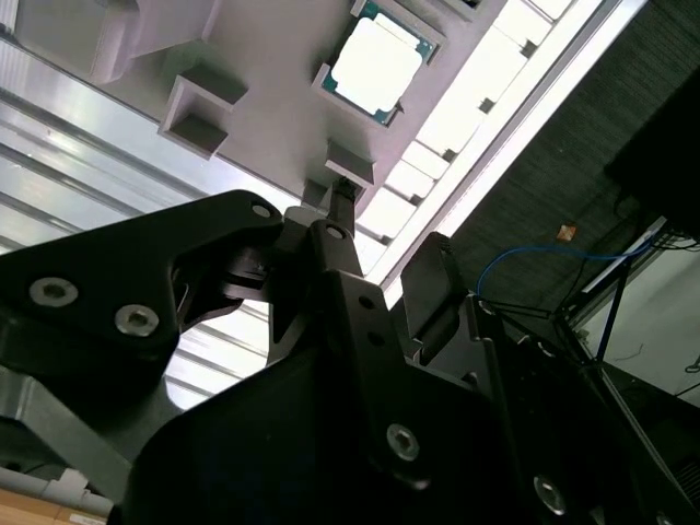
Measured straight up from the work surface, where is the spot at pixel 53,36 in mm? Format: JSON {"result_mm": 141}
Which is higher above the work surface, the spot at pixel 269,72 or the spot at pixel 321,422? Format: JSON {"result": "spot at pixel 321,422"}
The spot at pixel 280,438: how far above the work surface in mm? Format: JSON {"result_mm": 248}
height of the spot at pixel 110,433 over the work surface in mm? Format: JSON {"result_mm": 250}
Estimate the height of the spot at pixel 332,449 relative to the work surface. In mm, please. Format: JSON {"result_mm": 247}
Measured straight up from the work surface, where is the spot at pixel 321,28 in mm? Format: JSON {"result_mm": 0}
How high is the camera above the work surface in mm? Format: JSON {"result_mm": 286}
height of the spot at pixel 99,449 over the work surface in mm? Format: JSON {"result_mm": 252}
